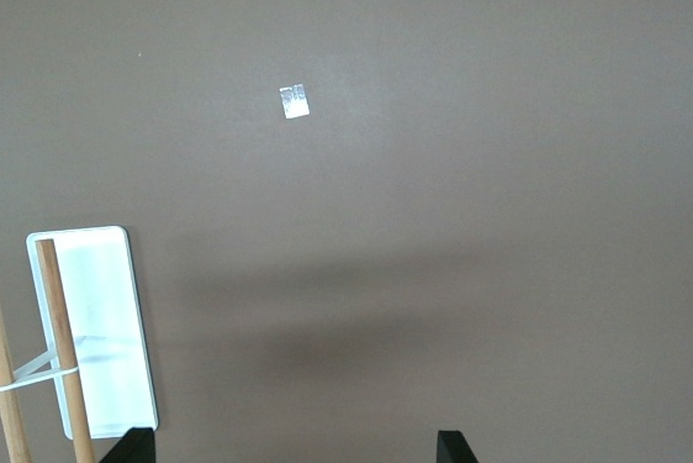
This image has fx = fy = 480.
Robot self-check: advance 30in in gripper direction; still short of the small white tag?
no

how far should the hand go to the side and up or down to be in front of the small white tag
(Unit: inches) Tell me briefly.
About 1.0in to the left and 7.8in up.

